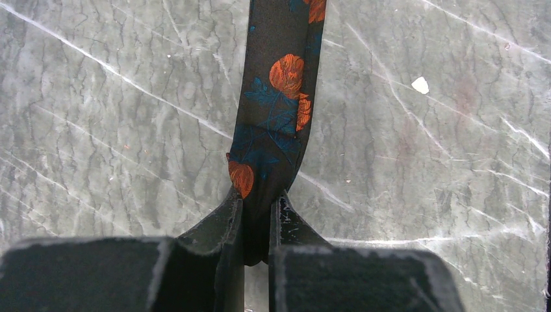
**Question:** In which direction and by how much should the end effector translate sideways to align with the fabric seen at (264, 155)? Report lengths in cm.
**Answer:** right 0.1 centimeters

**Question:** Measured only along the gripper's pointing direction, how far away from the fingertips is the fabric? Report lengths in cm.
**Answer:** 1.1 centimeters

